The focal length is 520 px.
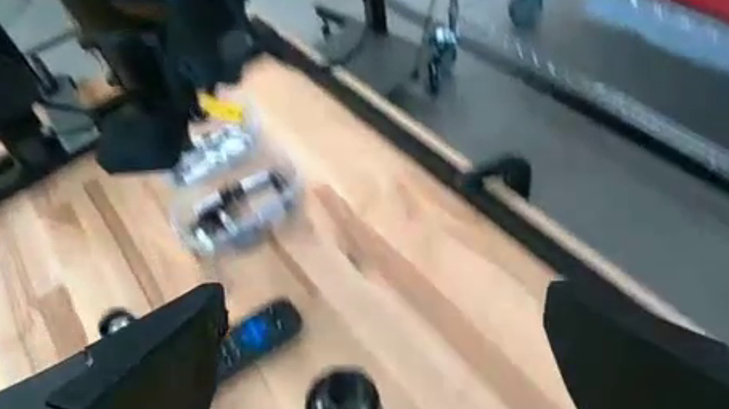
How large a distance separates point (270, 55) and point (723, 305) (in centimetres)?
111.2

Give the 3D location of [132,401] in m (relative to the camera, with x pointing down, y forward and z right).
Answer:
(0.025, 0.065, -0.030)

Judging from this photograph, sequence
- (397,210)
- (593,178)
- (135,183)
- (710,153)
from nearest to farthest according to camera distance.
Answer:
(397,210) < (135,183) < (710,153) < (593,178)

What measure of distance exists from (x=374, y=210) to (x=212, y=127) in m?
0.269

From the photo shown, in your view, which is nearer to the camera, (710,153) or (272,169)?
(272,169)

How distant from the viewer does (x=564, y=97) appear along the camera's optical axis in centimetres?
165.2

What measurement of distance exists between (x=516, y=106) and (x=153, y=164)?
1.477m

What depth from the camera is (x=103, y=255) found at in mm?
586

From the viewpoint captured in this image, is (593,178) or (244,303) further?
(593,178)

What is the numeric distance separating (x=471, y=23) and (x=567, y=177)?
644 mm

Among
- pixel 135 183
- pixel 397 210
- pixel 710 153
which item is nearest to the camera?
pixel 397 210

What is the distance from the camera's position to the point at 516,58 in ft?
5.739

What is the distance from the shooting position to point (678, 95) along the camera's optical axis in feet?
5.295

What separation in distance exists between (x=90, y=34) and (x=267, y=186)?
27.6cm

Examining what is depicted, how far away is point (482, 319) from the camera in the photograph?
480 millimetres

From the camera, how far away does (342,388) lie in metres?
0.250

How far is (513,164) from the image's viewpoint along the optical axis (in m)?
0.542

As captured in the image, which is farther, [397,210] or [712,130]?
[712,130]

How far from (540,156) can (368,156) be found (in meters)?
1.042

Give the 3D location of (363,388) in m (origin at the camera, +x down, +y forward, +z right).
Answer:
(0.089, 0.249, -0.001)

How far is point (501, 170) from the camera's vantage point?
547 mm

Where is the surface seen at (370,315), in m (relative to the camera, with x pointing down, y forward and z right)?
(0.106, 0.497, 0.005)

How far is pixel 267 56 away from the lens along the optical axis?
2.582 ft
